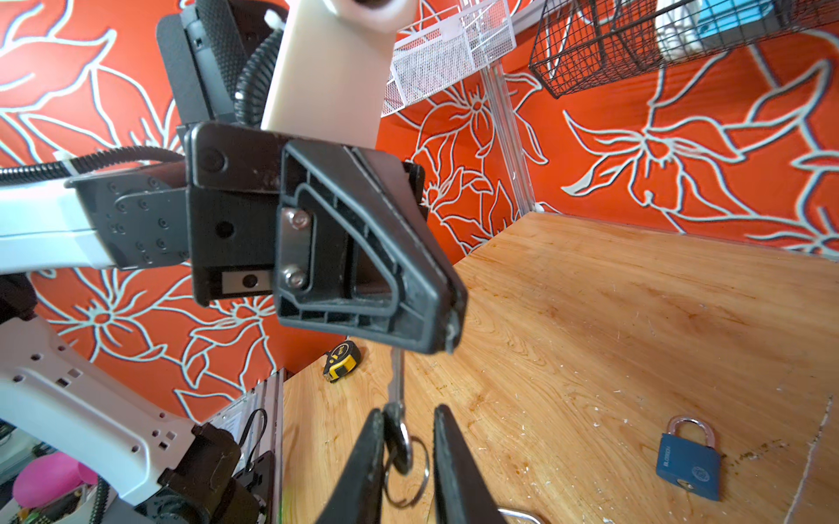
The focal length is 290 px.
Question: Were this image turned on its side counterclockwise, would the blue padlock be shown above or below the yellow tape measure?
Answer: Above

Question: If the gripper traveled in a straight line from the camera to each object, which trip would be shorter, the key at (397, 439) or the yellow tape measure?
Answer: The key

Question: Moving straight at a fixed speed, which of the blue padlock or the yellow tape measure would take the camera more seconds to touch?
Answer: The yellow tape measure

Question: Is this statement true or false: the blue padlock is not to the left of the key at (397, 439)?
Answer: True

